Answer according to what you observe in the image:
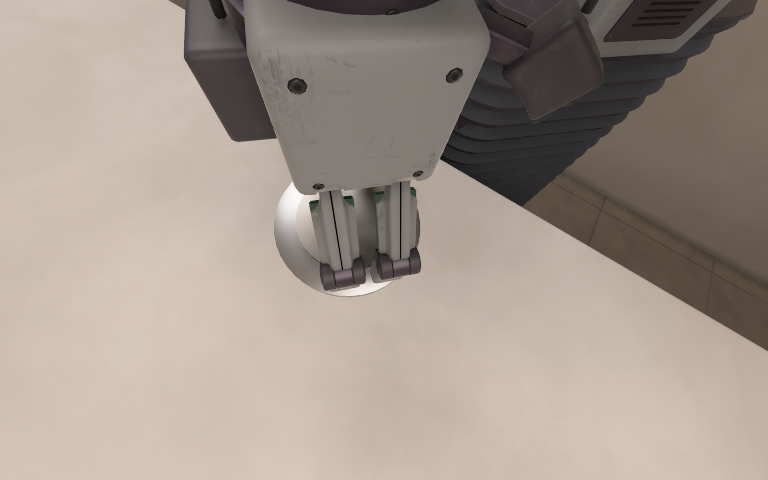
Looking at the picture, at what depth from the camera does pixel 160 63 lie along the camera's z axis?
534mm

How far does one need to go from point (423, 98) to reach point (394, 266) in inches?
3.44

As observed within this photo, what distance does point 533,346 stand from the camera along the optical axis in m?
0.41

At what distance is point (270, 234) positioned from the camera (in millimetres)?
433

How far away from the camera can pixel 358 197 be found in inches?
8.33

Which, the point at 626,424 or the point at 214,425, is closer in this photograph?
the point at 214,425

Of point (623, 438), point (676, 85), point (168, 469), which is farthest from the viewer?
point (676, 85)

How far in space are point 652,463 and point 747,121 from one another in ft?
4.36

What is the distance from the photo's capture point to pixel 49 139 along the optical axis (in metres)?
0.45

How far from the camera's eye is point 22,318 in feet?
1.18

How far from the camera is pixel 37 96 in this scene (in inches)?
18.90

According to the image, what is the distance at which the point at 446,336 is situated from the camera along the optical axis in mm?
404

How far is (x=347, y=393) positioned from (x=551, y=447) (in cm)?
27.5

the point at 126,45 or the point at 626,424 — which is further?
the point at 126,45

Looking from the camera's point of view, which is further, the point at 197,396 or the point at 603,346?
the point at 603,346

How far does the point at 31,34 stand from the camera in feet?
1.73

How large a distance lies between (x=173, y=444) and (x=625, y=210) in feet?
6.43

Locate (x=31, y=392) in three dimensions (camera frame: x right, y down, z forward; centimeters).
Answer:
(-41.6, 18.0, 33.2)

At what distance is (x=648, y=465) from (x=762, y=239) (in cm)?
164.2

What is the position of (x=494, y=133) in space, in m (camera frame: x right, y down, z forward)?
(0.212, -0.205, 0.541)

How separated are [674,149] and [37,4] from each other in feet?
6.57

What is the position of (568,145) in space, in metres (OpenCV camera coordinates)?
(0.423, -0.217, 0.646)

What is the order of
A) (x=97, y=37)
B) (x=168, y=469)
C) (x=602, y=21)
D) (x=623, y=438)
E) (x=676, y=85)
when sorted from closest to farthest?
(x=168, y=469) → (x=602, y=21) → (x=623, y=438) → (x=97, y=37) → (x=676, y=85)
